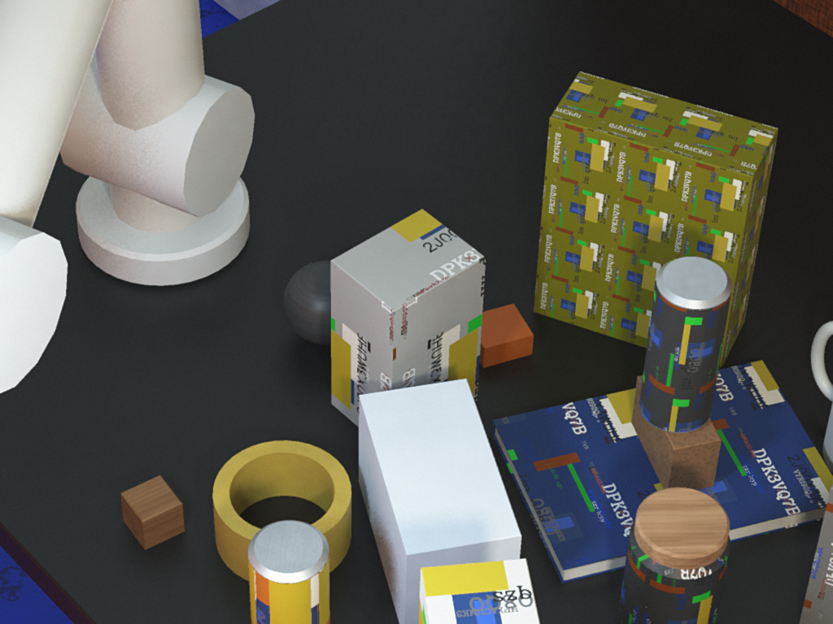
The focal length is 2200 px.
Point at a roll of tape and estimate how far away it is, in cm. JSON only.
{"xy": [276, 478], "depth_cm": 163.6}
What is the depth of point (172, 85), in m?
1.702
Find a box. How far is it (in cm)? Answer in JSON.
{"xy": [645, 204], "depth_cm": 167.1}
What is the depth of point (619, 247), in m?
1.711
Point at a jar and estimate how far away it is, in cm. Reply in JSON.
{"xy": [675, 560], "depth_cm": 144.8}
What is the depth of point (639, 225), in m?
1.687
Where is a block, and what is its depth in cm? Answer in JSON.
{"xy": [503, 335], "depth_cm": 174.6}
